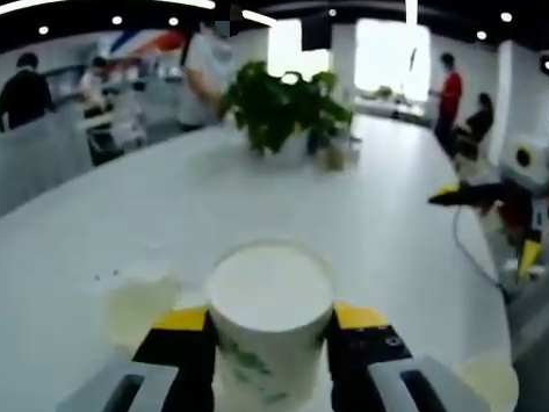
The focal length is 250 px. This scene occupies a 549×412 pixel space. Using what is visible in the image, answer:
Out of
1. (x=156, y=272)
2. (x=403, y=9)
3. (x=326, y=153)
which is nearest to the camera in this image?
(x=156, y=272)

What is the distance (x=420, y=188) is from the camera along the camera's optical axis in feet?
2.00

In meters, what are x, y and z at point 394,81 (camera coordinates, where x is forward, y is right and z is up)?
(4.125, 2.438, 2.481)

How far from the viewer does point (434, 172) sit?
2.382ft

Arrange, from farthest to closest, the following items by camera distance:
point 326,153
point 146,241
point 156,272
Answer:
point 326,153 → point 146,241 → point 156,272

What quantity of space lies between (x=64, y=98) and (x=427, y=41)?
22.568 ft

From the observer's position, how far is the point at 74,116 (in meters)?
3.12

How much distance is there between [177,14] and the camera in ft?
12.83

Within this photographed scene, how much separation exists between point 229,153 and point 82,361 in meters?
0.74

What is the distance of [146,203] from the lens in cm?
52.0

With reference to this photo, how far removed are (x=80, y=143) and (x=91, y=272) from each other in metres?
2.37

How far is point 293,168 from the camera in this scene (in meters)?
0.70

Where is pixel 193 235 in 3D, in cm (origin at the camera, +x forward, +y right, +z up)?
(42.4, -14.4, -5.2)

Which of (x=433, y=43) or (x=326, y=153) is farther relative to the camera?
(x=433, y=43)

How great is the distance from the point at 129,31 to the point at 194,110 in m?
4.37

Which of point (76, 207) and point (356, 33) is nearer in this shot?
point (76, 207)

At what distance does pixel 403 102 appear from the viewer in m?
2.93

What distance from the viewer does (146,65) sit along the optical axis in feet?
12.86

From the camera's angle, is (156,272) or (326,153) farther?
(326,153)

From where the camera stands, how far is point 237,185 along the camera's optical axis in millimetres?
609

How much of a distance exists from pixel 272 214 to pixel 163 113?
2.55 meters

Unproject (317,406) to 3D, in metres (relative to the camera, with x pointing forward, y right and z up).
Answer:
(0.179, 0.044, -0.195)
